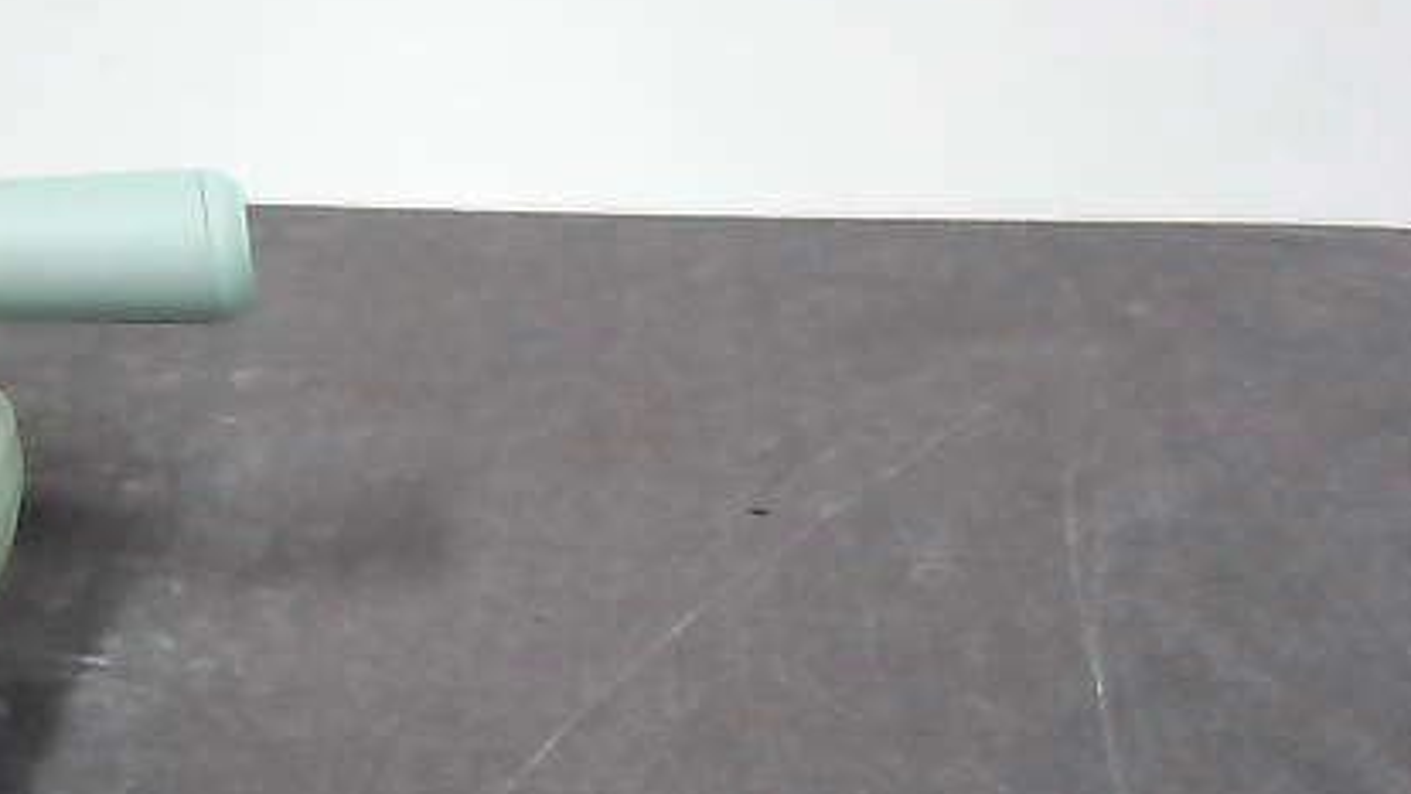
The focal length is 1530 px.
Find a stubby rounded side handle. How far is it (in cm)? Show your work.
Location: (90, 243)
Opposite edges: (40, 178), (40, 318)
Apparent span = 318 - 178 = 140 px
Real span ≈ 2.8 cm
Distance = focal length * real span / apparent span = 1530 * 2.8 / 140 = 30.6 cm
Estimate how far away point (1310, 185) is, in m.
0.705
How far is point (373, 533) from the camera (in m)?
0.444
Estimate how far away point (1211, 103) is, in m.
0.687
